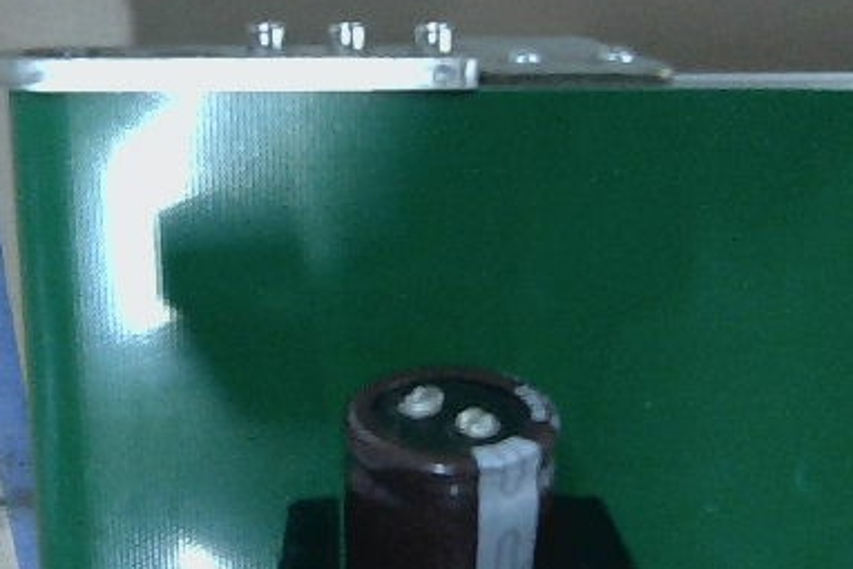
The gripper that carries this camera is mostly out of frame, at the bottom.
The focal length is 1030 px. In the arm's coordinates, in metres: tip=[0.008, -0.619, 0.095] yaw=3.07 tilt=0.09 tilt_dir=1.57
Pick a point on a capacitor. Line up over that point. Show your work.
Capacitor: at (452, 545)
Going straight down, the gripper lands at: (443, 561)
Gap right in the picture ≈ -0.001 m
Gap up in the picture ≈ 0.016 m
Picture right, in the arm's axes = (cos(yaw), sin(yaw)) = (cos(3.07), sin(3.07)) = (-0.997, 0.072)
Picture up, in the arm's axes = (-sin(yaw), cos(yaw)) = (-0.072, -0.997)
Move = gap right × picture right + gap up × picture up = -0.001 × (-0.997, 0.072) + 0.016 × (-0.072, -0.997) = (0.000, -0.016) m
New position = tip + move = (0.008, -0.619) + (0.000, -0.016) = (0.008, -0.635) m
Distance to move = √(0.000² + (-0.016)²) = 0.016 m
Already lined up (within 0.02 m)? 0.016 < 0.02, so yes
